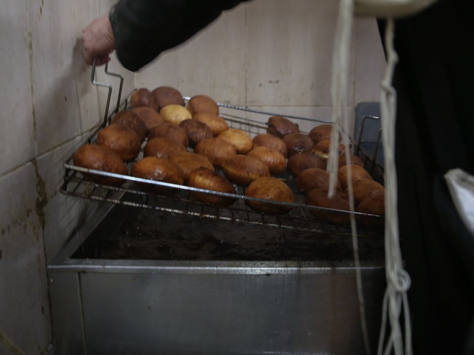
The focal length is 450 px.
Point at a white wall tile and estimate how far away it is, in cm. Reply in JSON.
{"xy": [60, 50], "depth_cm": 71.0}
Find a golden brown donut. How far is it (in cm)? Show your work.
Position in the image: (100, 164)
Edge pixels: (75, 151), (127, 175)
Size in the image = sqrt((127 - 75)^2 + (175 - 151)^2) = 57 px
Physical size: about 8.2 cm
Distance = focal length * physical size / size in the image = 450 * 8.2 / 57 = 64.7 cm
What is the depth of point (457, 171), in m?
0.429
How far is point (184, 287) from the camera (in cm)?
63.7
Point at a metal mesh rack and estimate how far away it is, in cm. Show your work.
Position in the image: (205, 210)
Edge pixels: (65, 164), (383, 218)
Size in the image = sqrt((383 - 65)^2 + (218 - 164)^2) = 323 px
Physical size: about 57.4 cm
Distance = focal length * physical size / size in the image = 450 * 57.4 / 323 = 80.0 cm
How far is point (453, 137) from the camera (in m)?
0.438
